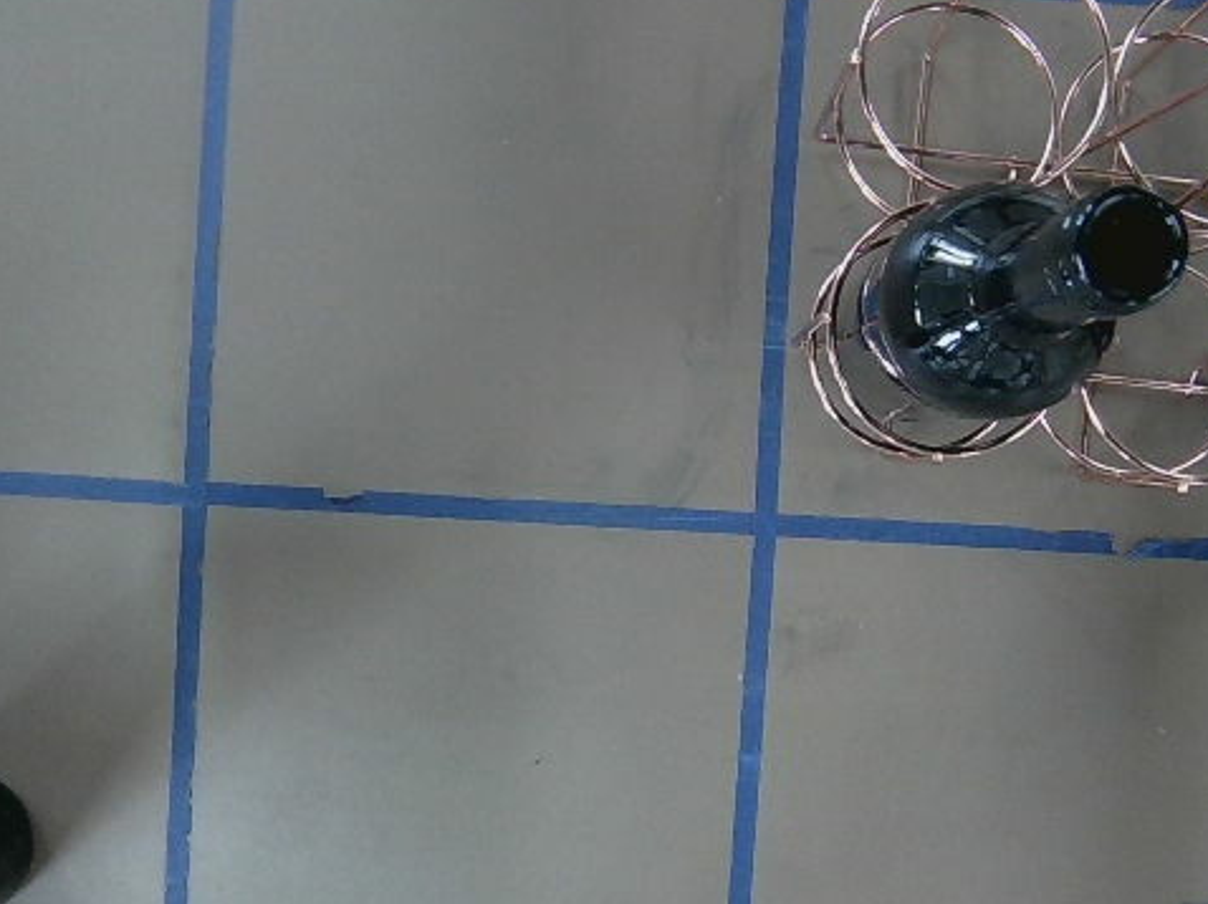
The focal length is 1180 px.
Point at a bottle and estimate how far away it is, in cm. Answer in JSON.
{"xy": [1002, 291], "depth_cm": 31.4}
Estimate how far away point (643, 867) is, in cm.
51.6
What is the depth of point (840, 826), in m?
0.518
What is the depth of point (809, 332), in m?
0.494
